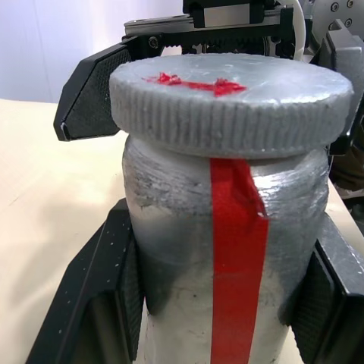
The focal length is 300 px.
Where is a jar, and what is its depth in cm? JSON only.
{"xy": [219, 249], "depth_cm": 5.7}
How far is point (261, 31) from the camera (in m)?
0.12
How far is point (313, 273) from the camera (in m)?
0.07
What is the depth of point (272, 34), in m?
0.12
